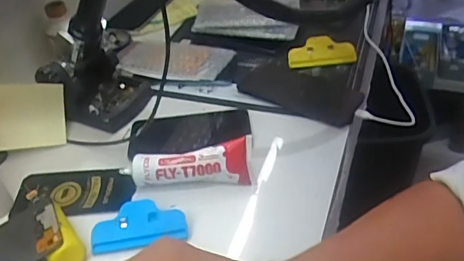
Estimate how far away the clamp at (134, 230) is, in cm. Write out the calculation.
Endpoints: (90, 234), (185, 216)
Physical span: about 10.3 cm
Span in the image = sqrt((185 - 90)^2 + (234 - 216)^2) = 97 px
Focal length: about 460 px
Depth = focal length * physical span / span in the image = 460 * 10.3 / 97 = 48.8 cm
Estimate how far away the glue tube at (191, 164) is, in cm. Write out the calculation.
Endpoints: (131, 162), (250, 161)
Physical span: about 13.8 cm
Span in the image = sqrt((250 - 131)^2 + (162 - 161)^2) = 119 px
Depth = focal length * physical span / span in the image = 460 * 13.8 / 119 = 53.3 cm
